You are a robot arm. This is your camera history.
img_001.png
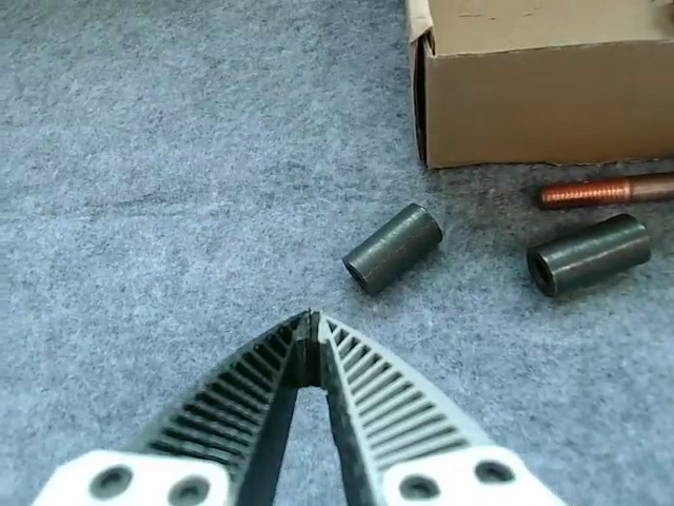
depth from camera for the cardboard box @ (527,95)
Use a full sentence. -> Looking through the camera, the cardboard box @ (527,95) is about 146 mm away.
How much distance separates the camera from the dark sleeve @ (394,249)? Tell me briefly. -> The depth of the dark sleeve @ (394,249) is 164 mm.
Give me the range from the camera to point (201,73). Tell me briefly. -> The z-distance from the camera to point (201,73) is 239 mm.
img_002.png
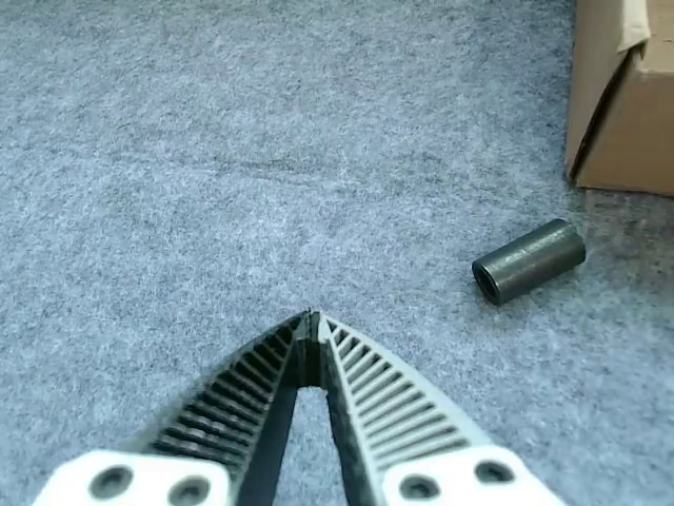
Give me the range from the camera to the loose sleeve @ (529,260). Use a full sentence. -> From the viewpoint of this photo, the loose sleeve @ (529,260) is 158 mm away.
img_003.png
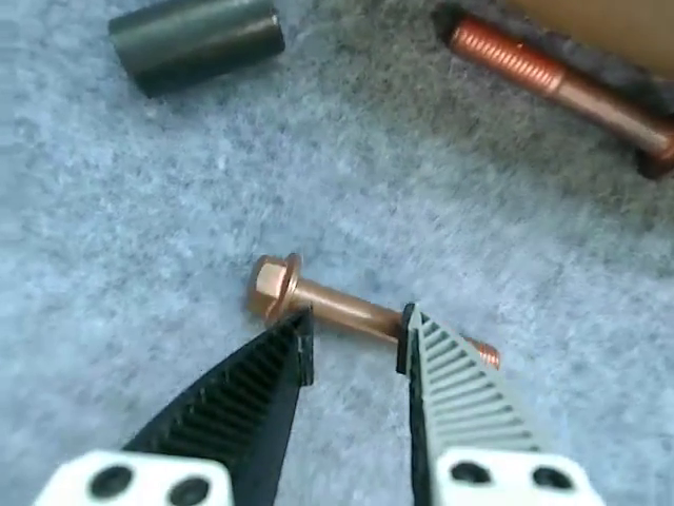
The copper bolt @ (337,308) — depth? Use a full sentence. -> From the viewpoint of this photo, the copper bolt @ (337,308) is 124 mm away.
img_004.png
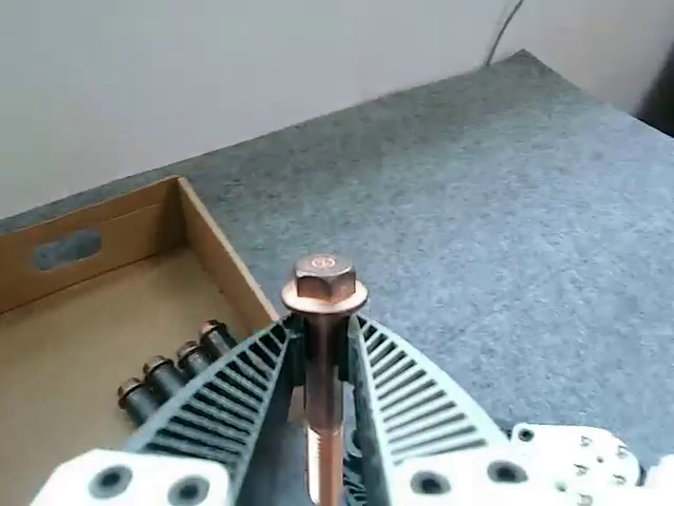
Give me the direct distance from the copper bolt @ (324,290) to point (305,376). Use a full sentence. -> Taking depth into account, the copper bolt @ (324,290) and point (305,376) are 24 mm apart.
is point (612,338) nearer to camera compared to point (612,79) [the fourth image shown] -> yes
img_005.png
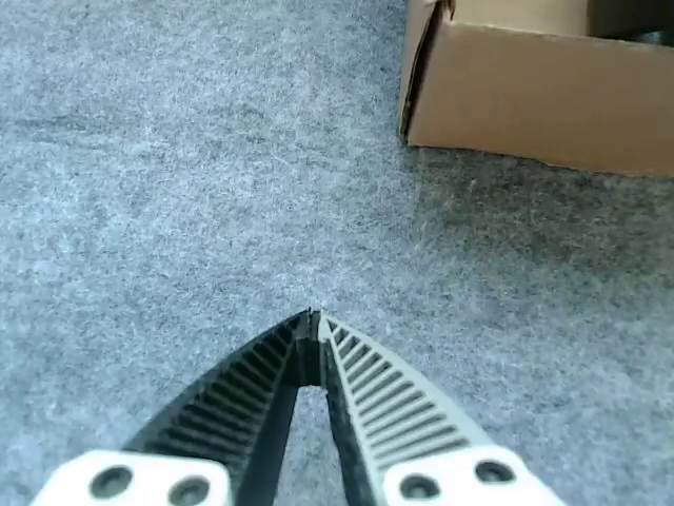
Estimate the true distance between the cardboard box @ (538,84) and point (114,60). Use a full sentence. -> Point (114,60) lies at a distance from the cardboard box @ (538,84) of about 147 mm.
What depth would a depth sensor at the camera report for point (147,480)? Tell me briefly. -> Point (147,480) appears at a camera distance of 71 mm.
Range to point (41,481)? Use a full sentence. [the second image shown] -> Seen from the camera, point (41,481) lies at a depth of 169 mm.
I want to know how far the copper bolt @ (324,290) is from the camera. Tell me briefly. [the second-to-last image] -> The depth at the copper bolt @ (324,290) is 112 mm.
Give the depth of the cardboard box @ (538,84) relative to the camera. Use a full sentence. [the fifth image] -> From the lens, the cardboard box @ (538,84) is about 119 mm away.
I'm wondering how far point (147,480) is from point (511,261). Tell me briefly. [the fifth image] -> The estimated distance from point (147,480) to point (511,261) is 123 mm.
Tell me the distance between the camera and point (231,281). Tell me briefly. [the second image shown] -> Along the camera's viewing axis, point (231,281) is 190 mm out.
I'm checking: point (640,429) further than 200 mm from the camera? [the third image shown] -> no
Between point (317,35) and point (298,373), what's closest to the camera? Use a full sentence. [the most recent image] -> In the depth comparison of point (317,35) and point (298,373), the closer one is point (298,373).
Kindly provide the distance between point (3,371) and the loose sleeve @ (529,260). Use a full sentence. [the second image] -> A straight line from point (3,371) to the loose sleeve @ (529,260) would be 206 mm long.
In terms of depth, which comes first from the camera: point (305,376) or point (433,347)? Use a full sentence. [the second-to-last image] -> Measured from the camera, the closer of point (305,376) and point (433,347) is point (305,376).
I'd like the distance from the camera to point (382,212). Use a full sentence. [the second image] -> Seen from the camera, point (382,212) lies at a depth of 192 mm.
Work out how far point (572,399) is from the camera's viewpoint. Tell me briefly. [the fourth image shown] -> Along the camera's viewing axis, point (572,399) is 323 mm out.
